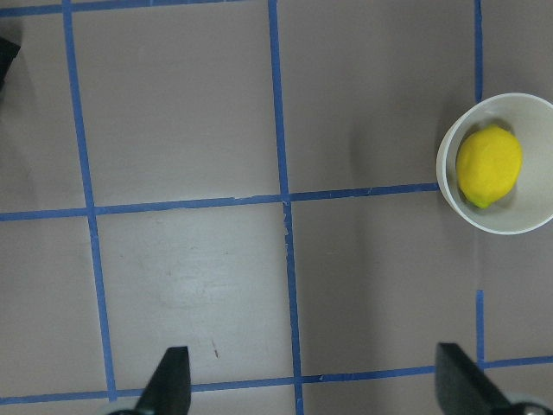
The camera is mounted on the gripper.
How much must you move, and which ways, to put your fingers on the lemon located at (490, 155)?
It's 217 millimeters to the right, 84 millimeters up and 291 millimeters forward.
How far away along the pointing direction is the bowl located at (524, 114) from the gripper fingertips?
It's 303 millimeters.
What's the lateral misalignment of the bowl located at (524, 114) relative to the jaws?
Roughly 259 millimeters to the right for the bowl located at (524, 114).
